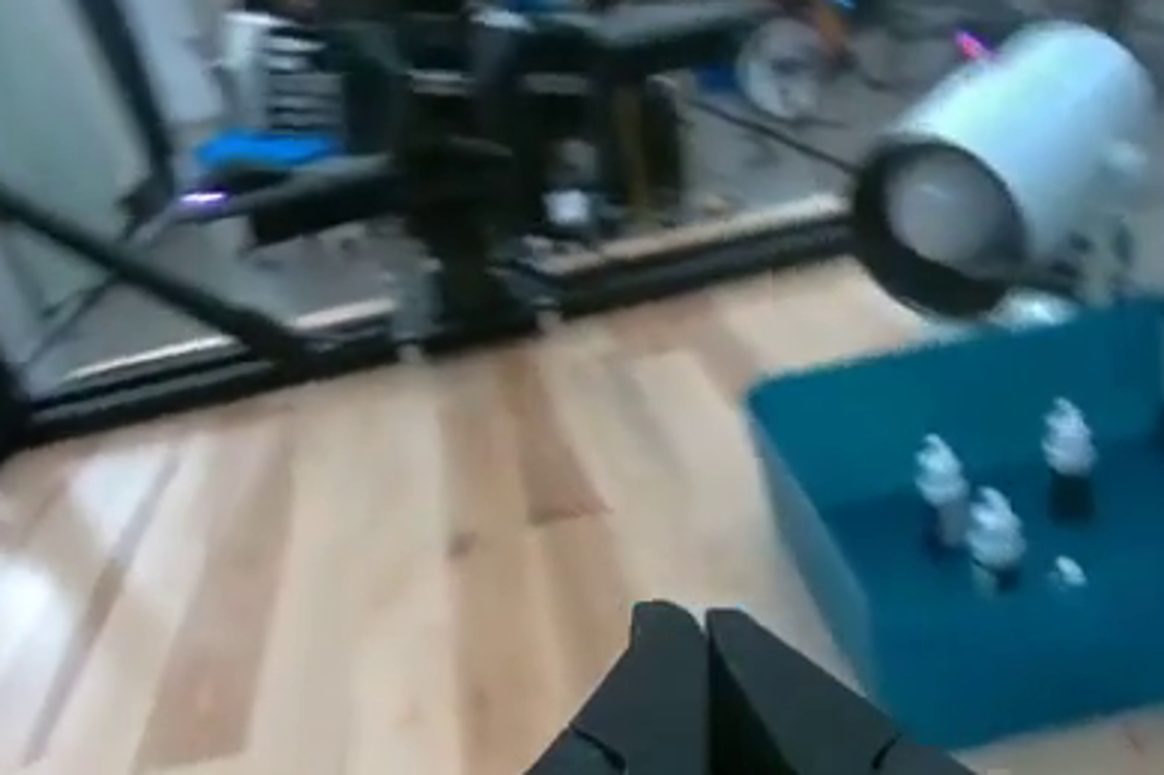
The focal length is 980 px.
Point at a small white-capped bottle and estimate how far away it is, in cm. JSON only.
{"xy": [941, 471], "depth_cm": 40.1}
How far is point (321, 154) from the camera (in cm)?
118.3
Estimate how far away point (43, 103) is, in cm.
425.2
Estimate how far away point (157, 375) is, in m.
0.76
